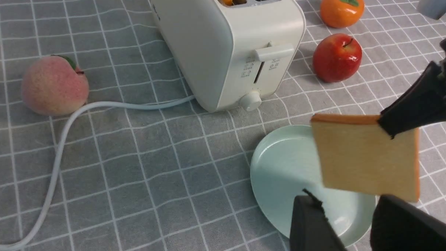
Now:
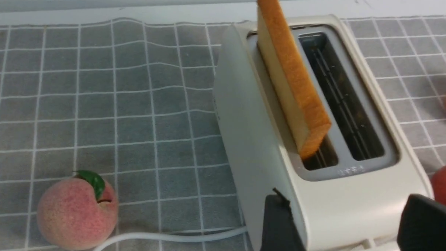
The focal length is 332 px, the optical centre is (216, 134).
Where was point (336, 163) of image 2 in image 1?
[245, 2]
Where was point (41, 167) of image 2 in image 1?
[12, 71]
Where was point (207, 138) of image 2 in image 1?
[150, 44]
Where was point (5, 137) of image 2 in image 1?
out of view
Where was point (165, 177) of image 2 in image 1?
[121, 70]
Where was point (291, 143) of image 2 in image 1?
out of view
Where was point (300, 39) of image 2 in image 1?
out of view
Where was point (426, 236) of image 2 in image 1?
on the gripper
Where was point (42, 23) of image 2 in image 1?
out of view
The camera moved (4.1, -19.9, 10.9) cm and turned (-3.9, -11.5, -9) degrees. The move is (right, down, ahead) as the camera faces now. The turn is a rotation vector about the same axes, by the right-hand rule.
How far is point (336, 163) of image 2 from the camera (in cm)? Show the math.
In image 1: (245, 2)
Lens distortion: small
With the camera's turn undone = (245, 2) rotated by (3.9, 11.5, 9) degrees = (340, -20)
Disparity in y = -20 − 163 = -183 px
Pixels from centre = -20 − 134 = -154 px
Depth = (focal length × move down − pixels from centre × move ahead) / disparity = (332 × (-19.9) − (-154) × 10.9) / (-183) = (-6606.8 − (-1678.6)) / (-183) = -4928.2 / (-183) = 26.9 cm
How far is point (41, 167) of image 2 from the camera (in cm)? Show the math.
In image 1: (12, 71)
Lens distortion: small
With the camera's turn undone = (12, 71) rotated by (3.9, 11.5, 9) degrees = (105, 30)
Disparity in y = 30 − 167 = -137 px
Pixels from centre = 30 − 134 = -104 px
Depth = (focal length × move down − pixels from centre × move ahead) / disparity = (332 × (-19.9) − (-104) × 10.9) / (-137) = (-6606.8 − (-1133.6)) / (-137) = -5473.2 / (-137) = 40.0 cm
